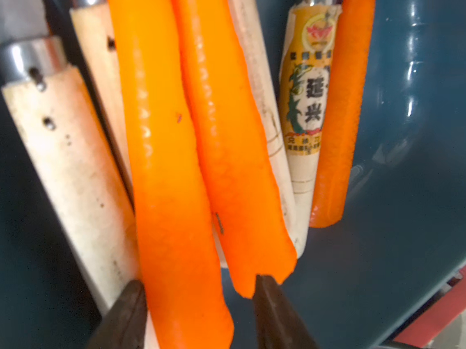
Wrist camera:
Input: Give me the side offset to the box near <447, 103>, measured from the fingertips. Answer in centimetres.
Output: 14.8 centimeters to the right.
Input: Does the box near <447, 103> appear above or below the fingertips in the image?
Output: Above.
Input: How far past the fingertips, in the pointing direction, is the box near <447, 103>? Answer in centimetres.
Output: 9.6 centimeters.
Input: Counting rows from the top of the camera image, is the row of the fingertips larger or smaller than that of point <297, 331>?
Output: Smaller.
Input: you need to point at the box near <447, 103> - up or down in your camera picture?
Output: Up.
